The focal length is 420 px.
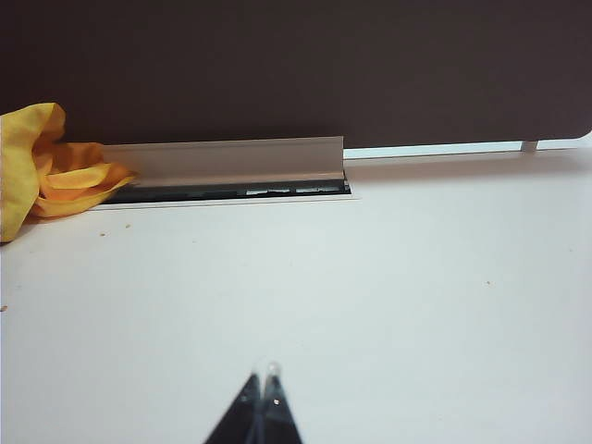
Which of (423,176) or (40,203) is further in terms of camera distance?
(423,176)

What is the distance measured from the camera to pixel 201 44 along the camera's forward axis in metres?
0.587

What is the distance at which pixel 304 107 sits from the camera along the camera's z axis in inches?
25.19

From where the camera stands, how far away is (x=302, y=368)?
316mm

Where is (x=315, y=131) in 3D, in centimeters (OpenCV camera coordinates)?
(1.9, -14.4, 66.1)

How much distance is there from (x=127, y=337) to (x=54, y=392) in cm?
6.4

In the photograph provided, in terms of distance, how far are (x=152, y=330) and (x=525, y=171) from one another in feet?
1.856

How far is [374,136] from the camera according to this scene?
0.670 m

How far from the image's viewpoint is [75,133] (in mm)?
645

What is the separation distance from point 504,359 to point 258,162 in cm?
44.7

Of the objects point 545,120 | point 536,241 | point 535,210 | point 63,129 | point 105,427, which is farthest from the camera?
point 545,120

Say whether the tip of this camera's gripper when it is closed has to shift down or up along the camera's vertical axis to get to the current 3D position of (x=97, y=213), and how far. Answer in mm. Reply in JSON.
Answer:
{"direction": "up", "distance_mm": 51}

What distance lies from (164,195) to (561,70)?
61.4 centimetres

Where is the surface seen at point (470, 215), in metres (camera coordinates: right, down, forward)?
(0.206, -0.010, 0.521)

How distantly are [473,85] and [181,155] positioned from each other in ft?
1.487

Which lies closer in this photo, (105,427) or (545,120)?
(105,427)

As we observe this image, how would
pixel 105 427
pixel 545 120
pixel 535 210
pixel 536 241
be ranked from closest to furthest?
1. pixel 105 427
2. pixel 536 241
3. pixel 535 210
4. pixel 545 120

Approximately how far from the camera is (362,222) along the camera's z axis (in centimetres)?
51.4

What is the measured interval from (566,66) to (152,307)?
25.86 inches

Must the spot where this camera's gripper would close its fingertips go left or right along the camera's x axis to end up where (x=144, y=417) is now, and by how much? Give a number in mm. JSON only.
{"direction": "left", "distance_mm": 98}

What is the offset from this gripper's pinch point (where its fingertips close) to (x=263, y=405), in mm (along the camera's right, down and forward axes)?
(-19, 87, 194)

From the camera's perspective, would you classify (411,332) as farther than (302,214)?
No

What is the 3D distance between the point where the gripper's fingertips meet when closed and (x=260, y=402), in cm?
21.5

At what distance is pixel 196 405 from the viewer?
291 millimetres

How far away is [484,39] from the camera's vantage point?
0.599 m

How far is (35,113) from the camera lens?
0.548 meters

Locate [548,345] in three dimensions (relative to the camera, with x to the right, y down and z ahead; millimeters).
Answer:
(190, 95, 329)
